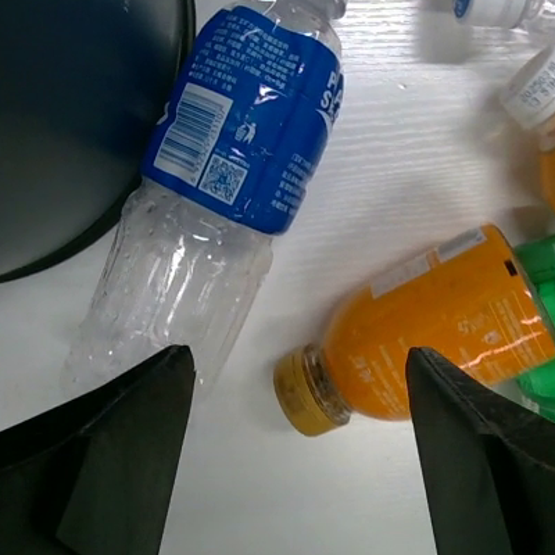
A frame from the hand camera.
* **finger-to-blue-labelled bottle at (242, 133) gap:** 9 centimeters
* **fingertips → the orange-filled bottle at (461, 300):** 8 centimeters
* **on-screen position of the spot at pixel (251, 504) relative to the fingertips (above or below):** below
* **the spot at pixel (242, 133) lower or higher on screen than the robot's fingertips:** higher
